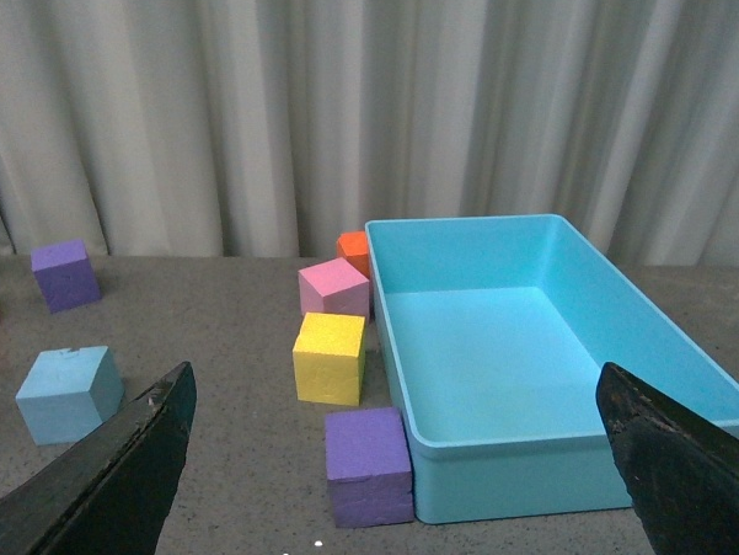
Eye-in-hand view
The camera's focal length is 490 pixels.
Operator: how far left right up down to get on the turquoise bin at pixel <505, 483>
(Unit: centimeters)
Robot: 10.1 cm right, 22.6 cm down
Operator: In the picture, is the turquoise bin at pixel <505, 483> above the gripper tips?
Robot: no
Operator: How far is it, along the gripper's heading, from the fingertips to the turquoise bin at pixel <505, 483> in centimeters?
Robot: 13.9 cm
